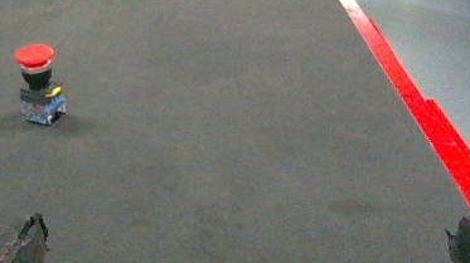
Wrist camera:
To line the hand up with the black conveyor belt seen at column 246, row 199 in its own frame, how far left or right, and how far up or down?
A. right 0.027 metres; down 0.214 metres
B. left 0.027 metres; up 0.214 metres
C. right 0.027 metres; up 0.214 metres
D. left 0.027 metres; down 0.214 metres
A. right 0.027 metres; down 0.214 metres
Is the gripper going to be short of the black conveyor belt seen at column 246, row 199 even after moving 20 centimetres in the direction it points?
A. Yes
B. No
A. Yes
